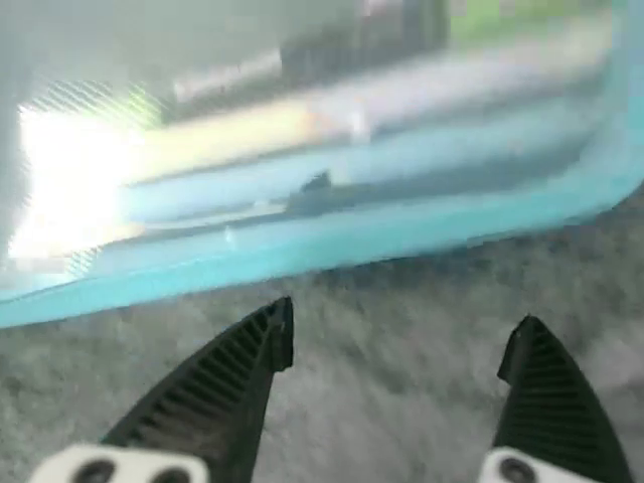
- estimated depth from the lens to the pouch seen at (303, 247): 5.5 inches
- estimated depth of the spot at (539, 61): 4.9 inches
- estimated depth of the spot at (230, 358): 4.1 inches
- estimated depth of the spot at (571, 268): 5.5 inches
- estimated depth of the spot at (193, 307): 5.7 inches
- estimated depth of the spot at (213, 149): 5.2 inches
